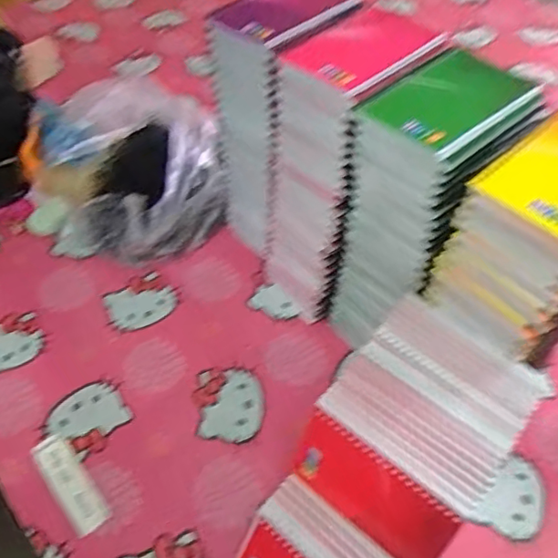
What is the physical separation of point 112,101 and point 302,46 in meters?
0.382

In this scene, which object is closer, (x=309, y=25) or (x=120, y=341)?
(x=309, y=25)

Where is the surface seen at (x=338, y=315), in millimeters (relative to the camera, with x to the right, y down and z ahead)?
(65, 40, 643)

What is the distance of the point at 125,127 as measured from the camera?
79.2 centimetres

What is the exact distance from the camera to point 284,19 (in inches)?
24.29

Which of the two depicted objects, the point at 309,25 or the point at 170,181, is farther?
the point at 170,181

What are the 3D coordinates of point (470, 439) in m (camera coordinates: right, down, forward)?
(0.141, 0.118, 0.434)

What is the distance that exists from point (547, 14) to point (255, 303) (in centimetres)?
93.8

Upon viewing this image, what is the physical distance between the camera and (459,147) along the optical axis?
0.424 m

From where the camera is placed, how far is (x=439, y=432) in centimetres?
43.9

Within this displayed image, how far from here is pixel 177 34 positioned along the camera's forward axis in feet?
3.672

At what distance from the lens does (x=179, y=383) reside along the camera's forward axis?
0.624 meters

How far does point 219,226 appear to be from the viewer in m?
0.751

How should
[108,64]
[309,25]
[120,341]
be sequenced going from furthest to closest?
[108,64], [120,341], [309,25]

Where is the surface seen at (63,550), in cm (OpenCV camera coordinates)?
(-19.1, 24.0, 52.1)

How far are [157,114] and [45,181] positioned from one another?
0.581 ft

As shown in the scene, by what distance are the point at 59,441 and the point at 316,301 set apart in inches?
11.86

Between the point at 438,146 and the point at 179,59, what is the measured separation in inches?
30.52

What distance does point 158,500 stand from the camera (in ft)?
1.790

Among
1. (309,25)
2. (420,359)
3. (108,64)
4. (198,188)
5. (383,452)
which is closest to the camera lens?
(383,452)

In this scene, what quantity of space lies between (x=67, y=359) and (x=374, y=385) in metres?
0.355

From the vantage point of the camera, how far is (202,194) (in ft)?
2.410

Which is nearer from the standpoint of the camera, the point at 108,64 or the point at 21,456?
the point at 21,456
